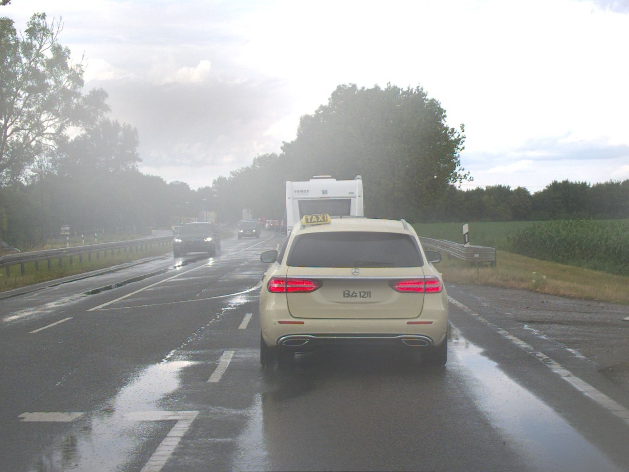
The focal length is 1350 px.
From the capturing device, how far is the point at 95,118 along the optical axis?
5959 centimetres

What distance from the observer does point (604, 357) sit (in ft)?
46.6

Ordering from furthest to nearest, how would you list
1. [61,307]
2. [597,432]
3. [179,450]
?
[61,307] → [597,432] → [179,450]

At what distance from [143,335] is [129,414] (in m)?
7.06

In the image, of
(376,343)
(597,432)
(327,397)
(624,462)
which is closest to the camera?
(624,462)

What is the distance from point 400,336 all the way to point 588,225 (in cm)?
4796

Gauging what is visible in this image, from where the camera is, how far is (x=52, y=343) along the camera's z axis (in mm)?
16554

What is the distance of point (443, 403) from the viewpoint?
36.8ft

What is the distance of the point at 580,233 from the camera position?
56437mm

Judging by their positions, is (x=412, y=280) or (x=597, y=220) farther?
(x=597, y=220)

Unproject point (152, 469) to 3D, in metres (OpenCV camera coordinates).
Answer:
(-0.96, 1.38, 8.03)

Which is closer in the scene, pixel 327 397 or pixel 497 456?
pixel 497 456

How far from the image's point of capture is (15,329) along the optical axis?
1929 cm

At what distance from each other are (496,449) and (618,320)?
12059mm

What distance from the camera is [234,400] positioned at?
37.0 feet

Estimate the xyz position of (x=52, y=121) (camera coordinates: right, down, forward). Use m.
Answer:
(-11.27, -4.89, 57.94)

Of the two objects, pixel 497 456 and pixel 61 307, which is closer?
pixel 497 456

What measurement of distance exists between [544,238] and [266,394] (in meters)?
56.2

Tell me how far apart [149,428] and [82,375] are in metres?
3.33

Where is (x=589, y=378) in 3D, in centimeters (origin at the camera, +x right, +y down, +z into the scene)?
(258, 134, 1266)

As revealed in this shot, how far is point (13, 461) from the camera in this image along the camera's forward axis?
27.8 feet

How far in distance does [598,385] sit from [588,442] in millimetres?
3064

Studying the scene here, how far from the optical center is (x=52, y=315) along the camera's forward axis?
2175 centimetres
